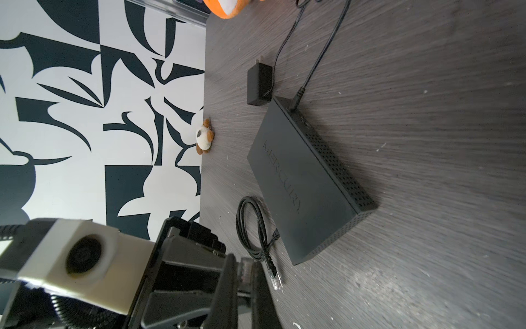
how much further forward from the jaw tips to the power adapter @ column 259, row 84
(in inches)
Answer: The power adapter @ column 259, row 84 is 9.0in ahead.
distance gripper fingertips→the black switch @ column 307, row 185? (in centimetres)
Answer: 10.9cm.
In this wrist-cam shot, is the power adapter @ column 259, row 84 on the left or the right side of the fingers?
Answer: The answer is right.
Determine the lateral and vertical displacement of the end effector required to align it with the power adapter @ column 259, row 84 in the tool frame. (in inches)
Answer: The gripper should go 0.5in to the right and 2.6in up.
